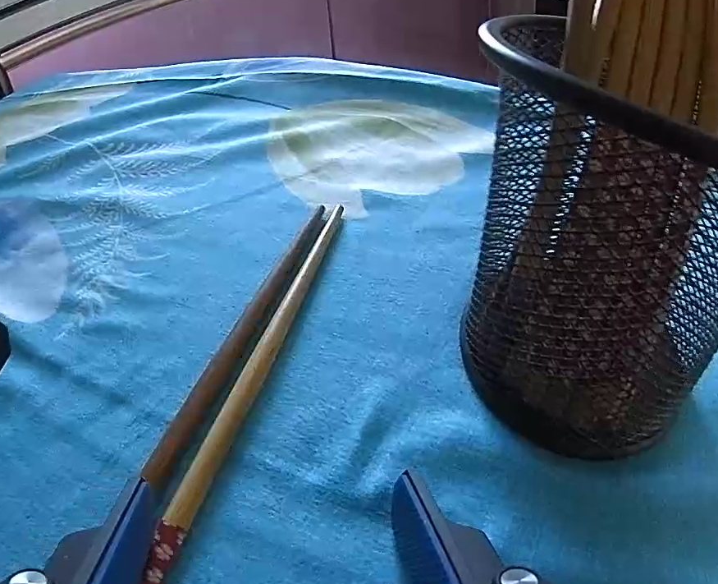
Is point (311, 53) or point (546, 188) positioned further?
point (311, 53)

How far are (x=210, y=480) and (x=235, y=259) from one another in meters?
0.096

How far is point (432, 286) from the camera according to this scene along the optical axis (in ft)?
0.601

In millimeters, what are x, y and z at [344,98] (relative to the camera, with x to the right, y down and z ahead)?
(-6, -124, 308)

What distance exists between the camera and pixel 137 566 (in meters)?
0.090

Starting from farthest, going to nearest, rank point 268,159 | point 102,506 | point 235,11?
1. point 235,11
2. point 268,159
3. point 102,506

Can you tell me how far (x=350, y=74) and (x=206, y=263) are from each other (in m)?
0.193

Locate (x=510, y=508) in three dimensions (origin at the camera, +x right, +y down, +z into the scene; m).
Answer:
(0.042, 0.055, 0.120)

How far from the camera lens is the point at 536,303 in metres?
0.122

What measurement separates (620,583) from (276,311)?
0.451 ft

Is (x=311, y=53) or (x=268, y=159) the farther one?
(x=311, y=53)

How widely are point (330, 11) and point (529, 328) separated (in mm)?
1125

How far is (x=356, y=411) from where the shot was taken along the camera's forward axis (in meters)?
0.143

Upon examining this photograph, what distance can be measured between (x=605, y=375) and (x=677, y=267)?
38 mm

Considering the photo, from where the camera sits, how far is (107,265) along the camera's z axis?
0.196 m

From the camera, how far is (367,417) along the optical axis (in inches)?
5.58

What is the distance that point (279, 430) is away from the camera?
0.138 metres

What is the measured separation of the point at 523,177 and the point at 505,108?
1.7cm

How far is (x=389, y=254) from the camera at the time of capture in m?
0.196

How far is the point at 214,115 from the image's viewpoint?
11.88 inches

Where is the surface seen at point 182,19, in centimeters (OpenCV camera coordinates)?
(-27.3, -47.6, 73.2)

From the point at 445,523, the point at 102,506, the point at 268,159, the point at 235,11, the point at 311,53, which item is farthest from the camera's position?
the point at 311,53

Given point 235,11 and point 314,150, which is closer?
point 314,150
